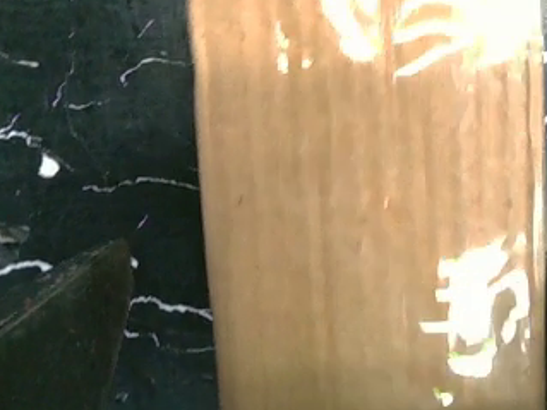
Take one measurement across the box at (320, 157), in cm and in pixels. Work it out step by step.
Real size ≈ 5.1 cm
Edge pixels: (200, 161), (543, 152)
Apparent size = √((543 − 200)² + (161 − 152)²) = 343 px
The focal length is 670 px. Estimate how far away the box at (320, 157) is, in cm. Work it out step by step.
Distance from the camera = focal length × real size ÷ apparent size = 670 × 5.1 ÷ 343 = 10.0 cm
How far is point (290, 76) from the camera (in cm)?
9.8
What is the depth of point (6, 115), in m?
0.182
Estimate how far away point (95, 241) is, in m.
0.188
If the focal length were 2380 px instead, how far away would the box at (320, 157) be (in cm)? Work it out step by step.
Distance from the camera = focal length × real size ÷ apparent size = 2380 × 5.1 ÷ 343 = 35.4 cm
